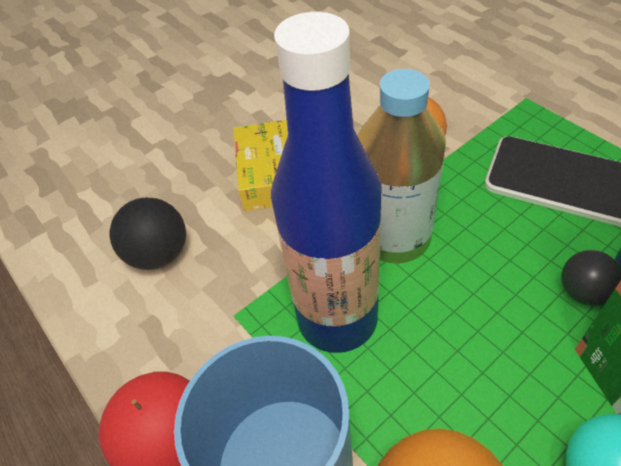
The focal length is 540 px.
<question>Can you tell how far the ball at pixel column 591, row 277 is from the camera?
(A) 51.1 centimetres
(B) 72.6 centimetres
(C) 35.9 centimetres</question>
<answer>C</answer>
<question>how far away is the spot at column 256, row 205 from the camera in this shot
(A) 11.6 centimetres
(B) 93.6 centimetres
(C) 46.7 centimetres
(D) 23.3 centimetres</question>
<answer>C</answer>
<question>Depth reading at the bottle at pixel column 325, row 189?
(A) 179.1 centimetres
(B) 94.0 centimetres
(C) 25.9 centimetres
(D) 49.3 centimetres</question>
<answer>C</answer>
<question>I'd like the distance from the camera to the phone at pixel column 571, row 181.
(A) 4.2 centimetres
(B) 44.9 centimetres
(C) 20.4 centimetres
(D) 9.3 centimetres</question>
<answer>B</answer>
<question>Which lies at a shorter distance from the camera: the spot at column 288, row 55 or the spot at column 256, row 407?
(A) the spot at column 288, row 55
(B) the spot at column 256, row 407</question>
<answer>A</answer>
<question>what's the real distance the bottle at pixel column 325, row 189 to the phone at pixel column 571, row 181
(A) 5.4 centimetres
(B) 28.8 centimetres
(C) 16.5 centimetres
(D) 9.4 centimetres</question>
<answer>B</answer>
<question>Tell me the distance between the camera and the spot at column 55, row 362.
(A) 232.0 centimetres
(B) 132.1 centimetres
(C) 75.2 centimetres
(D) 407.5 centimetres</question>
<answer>B</answer>
